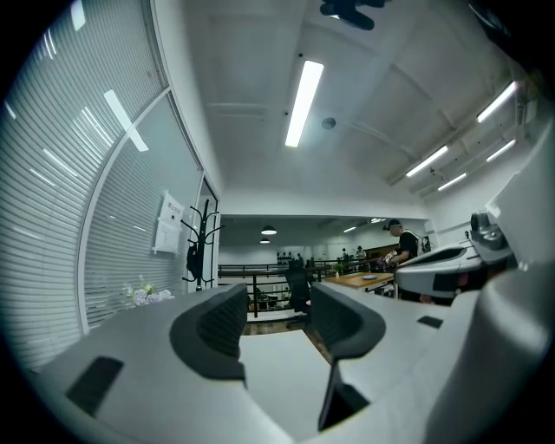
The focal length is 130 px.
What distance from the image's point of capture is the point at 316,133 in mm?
2419

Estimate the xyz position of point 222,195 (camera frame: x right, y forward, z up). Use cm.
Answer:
(-114.2, 255.0, 54.1)

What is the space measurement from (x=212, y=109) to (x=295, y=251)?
4833 mm

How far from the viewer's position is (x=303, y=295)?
201.8cm

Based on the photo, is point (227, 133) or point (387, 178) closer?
point (227, 133)

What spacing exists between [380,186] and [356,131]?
7.359ft

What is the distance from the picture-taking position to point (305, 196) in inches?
115.37

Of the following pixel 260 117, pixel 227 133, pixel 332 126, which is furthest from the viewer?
pixel 227 133

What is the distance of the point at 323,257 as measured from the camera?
5045 millimetres

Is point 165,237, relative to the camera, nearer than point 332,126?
Yes

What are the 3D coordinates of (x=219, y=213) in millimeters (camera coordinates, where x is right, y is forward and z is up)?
(-1122, 2402, 154)

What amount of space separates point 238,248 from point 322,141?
4.503 m

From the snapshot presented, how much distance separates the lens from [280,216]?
2.766 m

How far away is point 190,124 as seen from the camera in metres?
1.024

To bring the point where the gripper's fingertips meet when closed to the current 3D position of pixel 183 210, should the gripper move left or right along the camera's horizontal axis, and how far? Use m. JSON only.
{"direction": "left", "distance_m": 0.923}

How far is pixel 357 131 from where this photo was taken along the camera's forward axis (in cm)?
224.5

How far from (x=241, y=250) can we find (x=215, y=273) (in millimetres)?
2985

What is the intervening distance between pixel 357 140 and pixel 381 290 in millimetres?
3543

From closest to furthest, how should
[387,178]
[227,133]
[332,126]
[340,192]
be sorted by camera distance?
[332,126] → [227,133] → [340,192] → [387,178]

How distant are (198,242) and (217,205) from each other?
4.857ft

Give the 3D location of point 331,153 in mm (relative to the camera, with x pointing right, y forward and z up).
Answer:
(1348, 2922, 1725)

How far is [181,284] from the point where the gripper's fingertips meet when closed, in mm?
1425

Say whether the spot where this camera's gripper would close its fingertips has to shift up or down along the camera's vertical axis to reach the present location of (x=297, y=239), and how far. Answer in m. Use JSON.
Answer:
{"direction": "down", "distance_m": 0.673}

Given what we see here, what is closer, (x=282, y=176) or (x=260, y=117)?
(x=260, y=117)

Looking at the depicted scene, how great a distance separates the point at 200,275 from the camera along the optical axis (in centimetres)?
92.3

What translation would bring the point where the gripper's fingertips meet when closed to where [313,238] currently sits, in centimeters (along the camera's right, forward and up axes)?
(145.5, 512.7, -65.5)

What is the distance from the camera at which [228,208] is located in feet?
8.335
